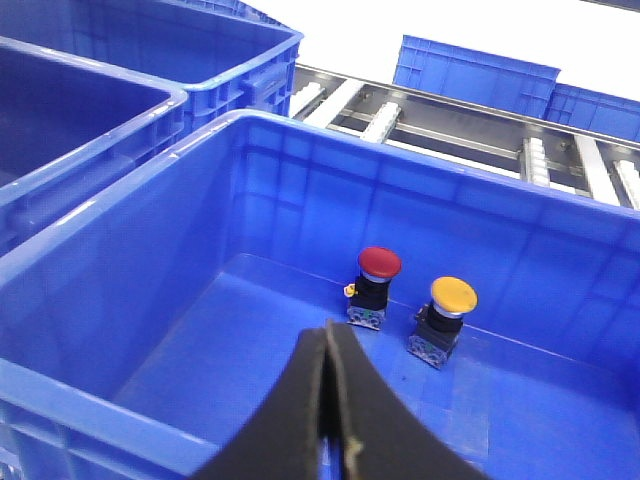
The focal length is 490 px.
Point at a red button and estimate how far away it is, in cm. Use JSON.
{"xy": [376, 260], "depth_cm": 42.5}
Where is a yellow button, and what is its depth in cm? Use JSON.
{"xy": [452, 292], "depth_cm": 40.0}
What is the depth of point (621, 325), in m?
0.425
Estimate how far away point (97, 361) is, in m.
0.324
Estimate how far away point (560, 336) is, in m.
0.450
